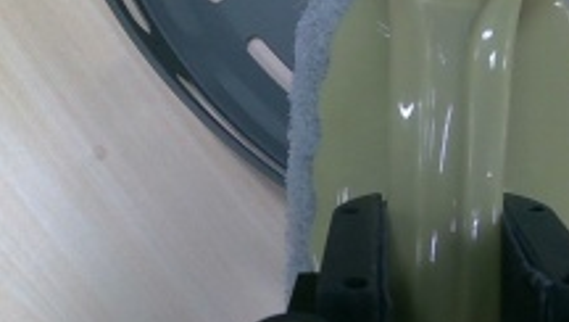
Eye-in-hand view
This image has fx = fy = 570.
> When you look at this picture and think about how far things are from the camera, which would you say is nearer, the spot at (40, 83) or the spot at (435, 46)? Answer in a sentence.
In this photo, of the spot at (40, 83) and the spot at (435, 46), the one closer to the camera is the spot at (435, 46).
> When you look at this picture and think about how far things are from the camera, which would you say is nearer, the spot at (317, 154) or the spot at (125, 43)? Answer in a sentence.
In this photo, of the spot at (317, 154) and the spot at (125, 43), the one closer to the camera is the spot at (317, 154).
> When you look at this picture and think about how far things are from the camera, which would you say is nearer, the spot at (380, 43) or the spot at (1, 162)? Answer in a sentence.
In this photo, of the spot at (380, 43) and the spot at (1, 162), the one closer to the camera is the spot at (380, 43).
